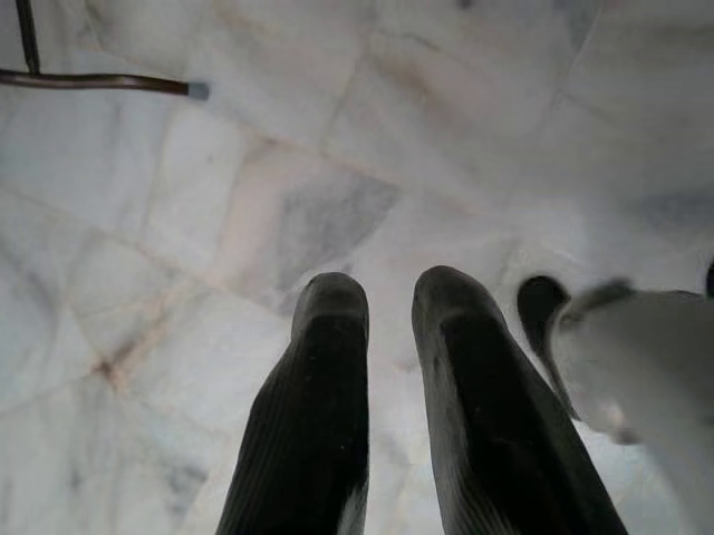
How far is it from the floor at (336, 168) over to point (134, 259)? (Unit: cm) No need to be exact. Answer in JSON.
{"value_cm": 40}
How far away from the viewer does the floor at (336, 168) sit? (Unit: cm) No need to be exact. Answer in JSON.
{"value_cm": 70}
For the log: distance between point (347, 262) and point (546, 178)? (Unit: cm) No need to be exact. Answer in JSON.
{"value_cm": 31}
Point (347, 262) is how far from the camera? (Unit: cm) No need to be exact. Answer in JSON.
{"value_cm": 70}
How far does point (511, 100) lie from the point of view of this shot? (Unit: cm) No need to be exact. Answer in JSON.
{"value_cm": 63}
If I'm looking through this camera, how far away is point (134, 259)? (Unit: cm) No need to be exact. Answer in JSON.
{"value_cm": 81}
